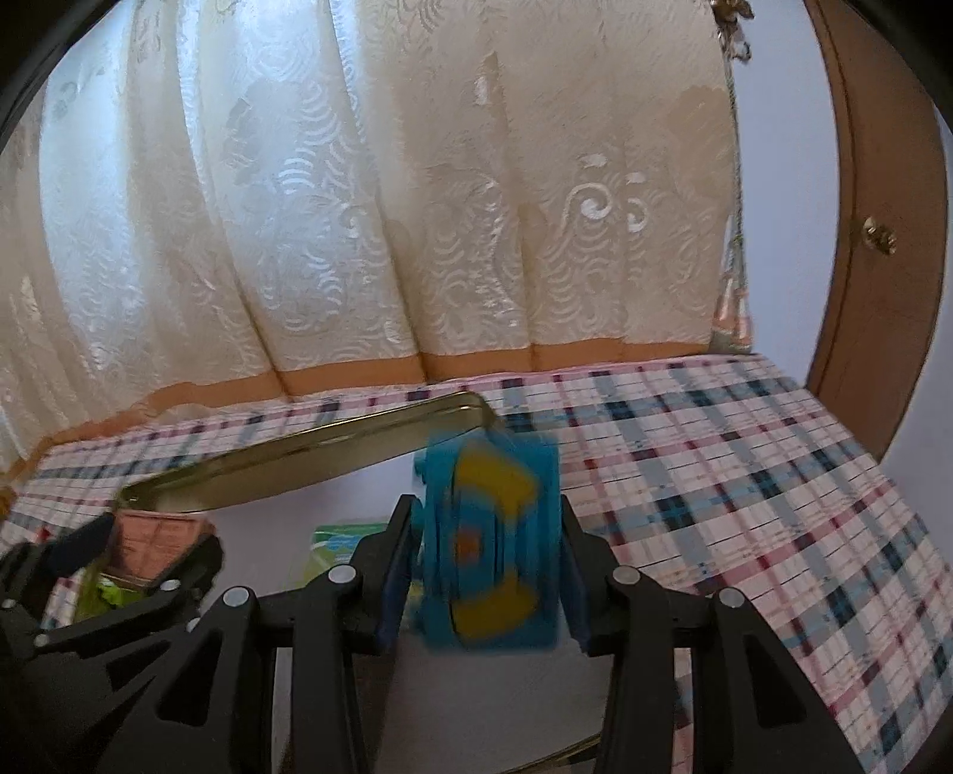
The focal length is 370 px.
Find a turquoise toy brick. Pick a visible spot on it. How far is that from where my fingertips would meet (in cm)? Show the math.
Where the fingertips would meet: at (483, 511), depth: about 12.9 cm
Turquoise toy brick: at (488, 520), depth: about 9.6 cm
Ahead = object depth - fingertip depth = 9.6 - 12.9 = -3.3 cm
Right of the fingertips: about 0.1 cm
Down from the fingertips: about -0.7 cm
Total distance = sqrt(ahead^2 + right^2 + down^2) = sqrt((-3.3)^2 + 0.1^2 + (-0.7)^2) = 3.4 cm
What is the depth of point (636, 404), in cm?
29.0
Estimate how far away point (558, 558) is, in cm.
9.1
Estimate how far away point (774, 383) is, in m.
0.296
